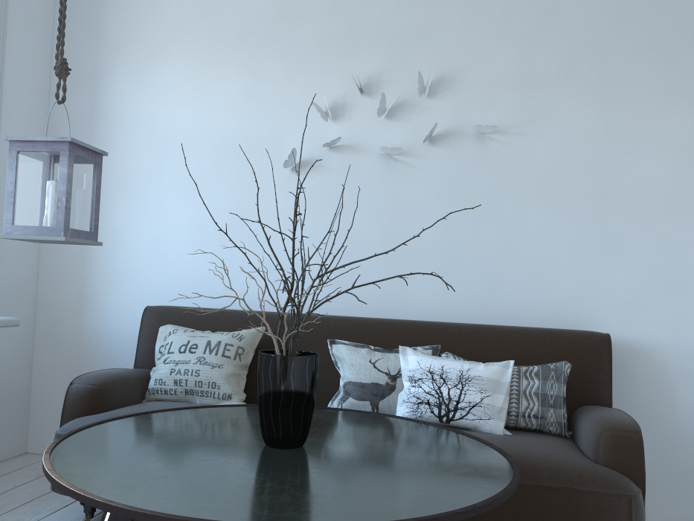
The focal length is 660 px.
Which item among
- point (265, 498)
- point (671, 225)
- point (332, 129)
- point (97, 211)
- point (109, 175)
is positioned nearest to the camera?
point (265, 498)

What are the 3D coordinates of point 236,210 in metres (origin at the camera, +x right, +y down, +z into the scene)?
(-0.56, -0.25, 3.34)

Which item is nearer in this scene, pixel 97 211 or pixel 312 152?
pixel 97 211

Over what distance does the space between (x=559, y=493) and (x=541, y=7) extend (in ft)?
7.17

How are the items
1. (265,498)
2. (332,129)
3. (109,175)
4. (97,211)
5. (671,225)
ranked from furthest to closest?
(109,175) > (332,129) > (671,225) > (97,211) > (265,498)

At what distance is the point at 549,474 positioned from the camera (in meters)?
2.11

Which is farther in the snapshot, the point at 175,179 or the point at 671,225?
the point at 175,179

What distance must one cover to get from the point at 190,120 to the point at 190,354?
1.27 meters

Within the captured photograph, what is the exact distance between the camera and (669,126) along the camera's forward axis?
297 cm

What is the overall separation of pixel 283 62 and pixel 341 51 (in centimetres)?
30

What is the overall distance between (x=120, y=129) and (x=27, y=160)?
59.6 inches

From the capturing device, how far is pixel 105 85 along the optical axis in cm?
352

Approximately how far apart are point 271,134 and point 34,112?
1.29m

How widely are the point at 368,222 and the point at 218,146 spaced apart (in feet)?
2.89

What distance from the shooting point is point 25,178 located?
204 centimetres

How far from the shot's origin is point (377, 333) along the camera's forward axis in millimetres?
2928

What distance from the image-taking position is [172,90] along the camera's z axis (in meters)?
3.44

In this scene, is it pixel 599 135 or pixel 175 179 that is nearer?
pixel 599 135

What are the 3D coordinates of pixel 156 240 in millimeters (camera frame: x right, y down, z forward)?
(-991, -106, 3420)

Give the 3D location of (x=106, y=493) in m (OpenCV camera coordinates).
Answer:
(-0.52, 0.50, 1.41)

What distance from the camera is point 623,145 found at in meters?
3.00

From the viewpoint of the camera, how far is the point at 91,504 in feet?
4.49

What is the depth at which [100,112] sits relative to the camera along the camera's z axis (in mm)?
3519
